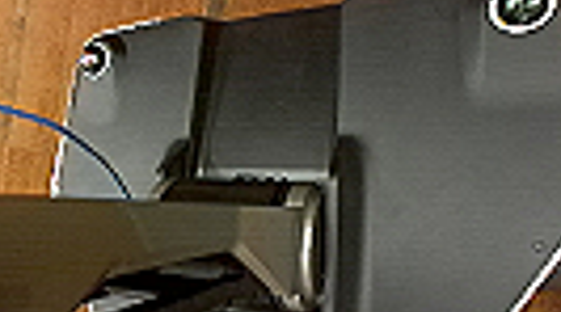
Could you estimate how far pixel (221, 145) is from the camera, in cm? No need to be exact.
51 centimeters.

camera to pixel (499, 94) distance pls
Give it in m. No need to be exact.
0.38 meters.

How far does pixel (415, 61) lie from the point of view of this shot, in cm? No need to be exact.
41 centimeters.

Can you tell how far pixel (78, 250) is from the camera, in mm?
137 millimeters.

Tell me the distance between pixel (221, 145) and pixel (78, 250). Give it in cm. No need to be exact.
38 centimeters.

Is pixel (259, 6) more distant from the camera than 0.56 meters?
Yes.

